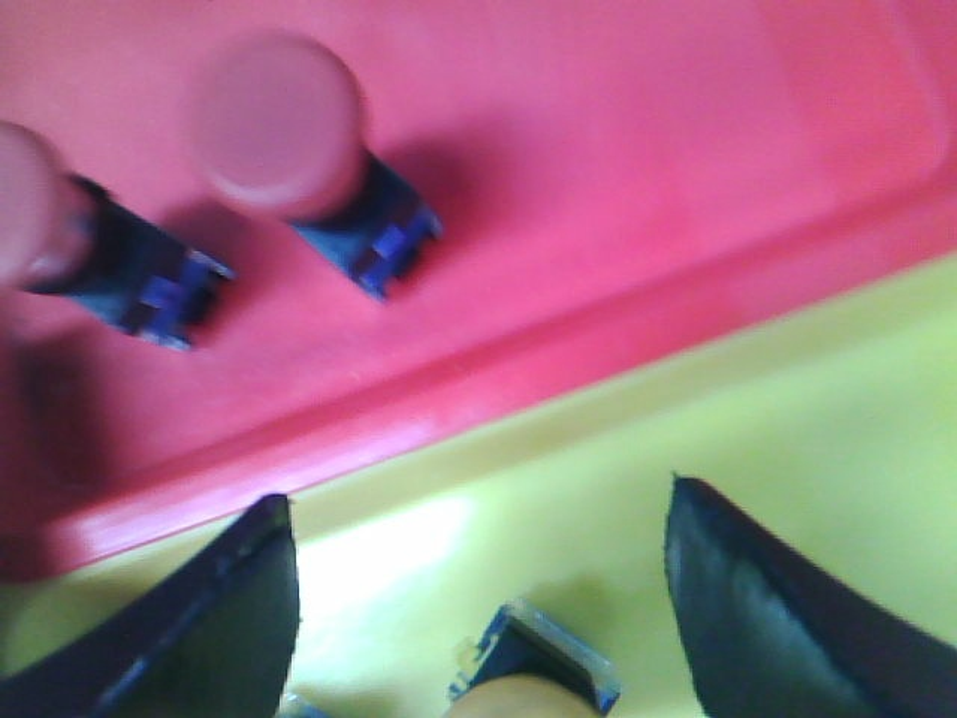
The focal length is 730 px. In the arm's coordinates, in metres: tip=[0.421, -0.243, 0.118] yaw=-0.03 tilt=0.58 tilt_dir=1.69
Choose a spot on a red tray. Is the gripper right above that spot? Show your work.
Red tray: at (652, 178)
Going straight down, the gripper lands at: (524, 522)
Gap right in the picture ≈ 0.042 m
Gap up in the picture ≈ 0.099 m
Picture right, in the arm's axes = (cos(yaw), sin(yaw)) = (cos(-0.03), sin(-0.03)) = (1.000, -0.030)
Picture up, in the arm's axes = (-sin(yaw), cos(yaw)) = (0.030, 1.000)
Move = gap right × picture right + gap up × picture up = 0.042 × (1.000, -0.030) + 0.099 × (0.030, 1.000) = (0.045, 0.098) m
Goal = tip + move = (0.421, -0.243) + (0.045, 0.098) = (0.466, -0.145) m
Length of the move = √(0.045² + 0.098²) = 0.108 m
Lined up (within 0.02 m)? 0.108 ≥ 0.02, so no
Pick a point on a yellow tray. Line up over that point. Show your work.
Yellow tray: at (815, 415)
Going straight down, the gripper lands at: (524, 522)
Gap right in the picture ≈ 0.082 m
Gap up in the picture ≈ 0.028 m
Picture right, in the arm's axes = (cos(yaw), sin(yaw)) = (cos(-0.03), sin(-0.03)) = (1.000, -0.030)
Picture up, in the arm's axes = (-sin(yaw), cos(yaw)) = (0.030, 1.000)
Move = gap right × picture right + gap up × picture up = 0.082 × (1.000, -0.030) + 0.028 × (0.030, 1.000) = (0.083, 0.026) m
Goal = tip + move = (0.421, -0.243) + (0.083, 0.026) = (0.504, -0.217) m
Length of the move = √(0.083² + 0.026²) = 0.087 m
Lined up to begin with (within 0.02 m)? 0.087 ≥ 0.02, so no
